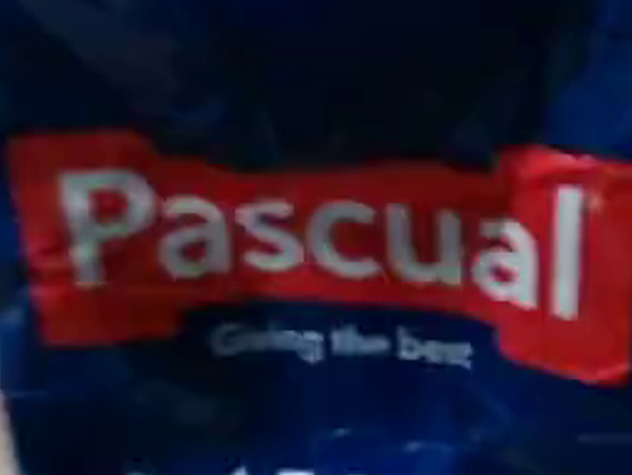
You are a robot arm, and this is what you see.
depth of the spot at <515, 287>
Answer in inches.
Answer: Looks like 3.2 in.
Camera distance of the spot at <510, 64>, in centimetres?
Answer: 7.4 cm.
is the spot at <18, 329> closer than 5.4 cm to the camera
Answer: No.
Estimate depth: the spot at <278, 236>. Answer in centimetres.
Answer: It's roughly 8.6 cm from the lens.
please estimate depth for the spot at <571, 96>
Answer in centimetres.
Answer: 7.3 cm.
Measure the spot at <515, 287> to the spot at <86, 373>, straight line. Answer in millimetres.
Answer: Close to 42 mm.
